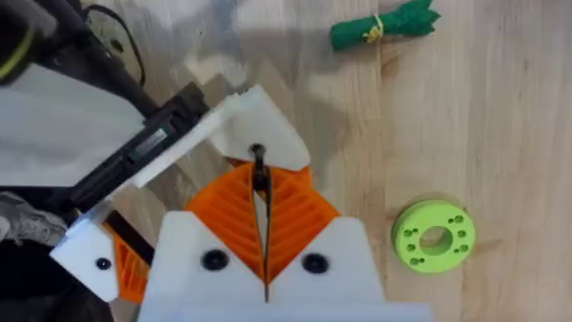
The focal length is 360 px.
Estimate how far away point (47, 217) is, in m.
1.389
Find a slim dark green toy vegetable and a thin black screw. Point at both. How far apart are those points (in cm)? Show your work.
Slim dark green toy vegetable: pixel (385, 27), depth ≈ 33.8 cm
Thin black screw: pixel (259, 174), depth ≈ 18.3 cm
Difference across the image ≈ 17.9 cm
Depth difference = 33.8 − 18.3 = 15.5 cm
Total distance = √(difference across the image² + depth difference²) = √(17.9² + 15.5²) = 23.7 cm
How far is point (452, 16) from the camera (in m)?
0.354
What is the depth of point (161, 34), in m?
0.362
